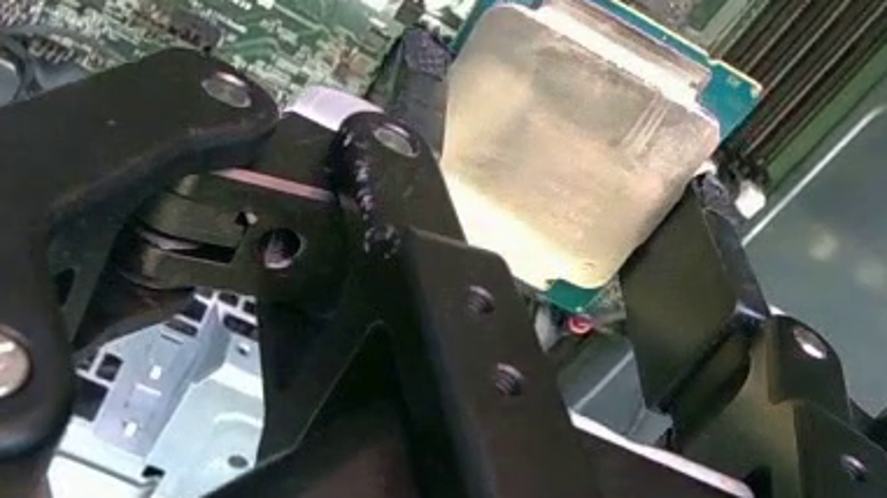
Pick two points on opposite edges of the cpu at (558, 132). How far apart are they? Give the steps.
Actual size: about 4.2 cm
Endpoints: (450, 70), (676, 201)
Apparent size = sqrt((676 - 450)^2 + (201 - 70)^2) = 261 px
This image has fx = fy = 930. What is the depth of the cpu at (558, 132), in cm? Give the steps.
Distance from the camera = focal length * actual size / apparent size = 930 * 4.2 / 261 = 15.0 cm
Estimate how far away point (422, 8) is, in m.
0.28
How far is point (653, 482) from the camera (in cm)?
8.7
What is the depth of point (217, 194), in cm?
10.0
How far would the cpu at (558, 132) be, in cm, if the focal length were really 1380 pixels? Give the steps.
Distance from the camera = focal length * actual size / apparent size = 1380 * 4.2 / 261 = 22.2 cm
